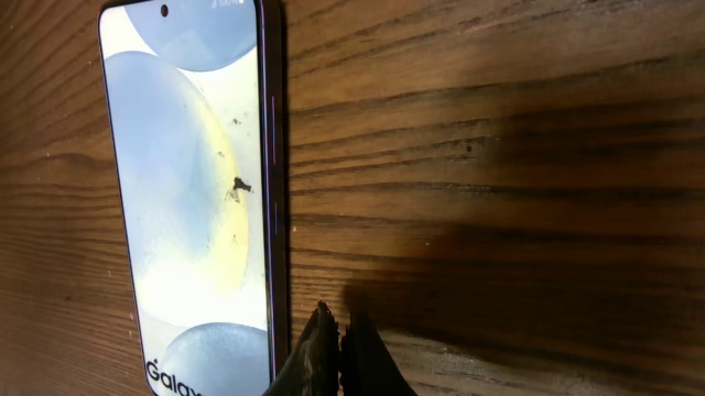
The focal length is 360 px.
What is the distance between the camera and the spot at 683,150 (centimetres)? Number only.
6.4
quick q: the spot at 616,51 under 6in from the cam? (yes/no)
yes
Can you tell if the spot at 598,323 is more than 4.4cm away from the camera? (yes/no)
yes
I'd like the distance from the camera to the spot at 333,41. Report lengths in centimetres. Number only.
9.2
